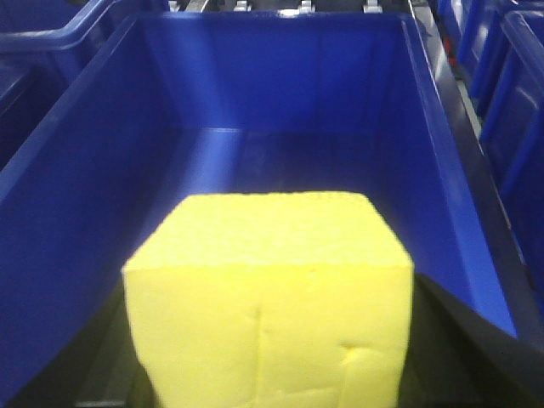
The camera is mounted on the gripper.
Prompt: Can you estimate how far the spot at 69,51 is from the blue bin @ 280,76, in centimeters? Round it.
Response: They're about 25 centimeters apart.

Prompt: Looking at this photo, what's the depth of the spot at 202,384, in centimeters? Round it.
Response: Maybe 8 centimeters.

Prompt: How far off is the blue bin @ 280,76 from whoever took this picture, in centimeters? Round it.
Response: 56 centimeters or so.

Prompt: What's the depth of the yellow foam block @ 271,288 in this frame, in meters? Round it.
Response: That's 0.08 meters.

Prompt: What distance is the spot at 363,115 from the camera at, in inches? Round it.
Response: 23 inches or so.

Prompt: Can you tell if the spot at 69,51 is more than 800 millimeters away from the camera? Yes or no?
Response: No.

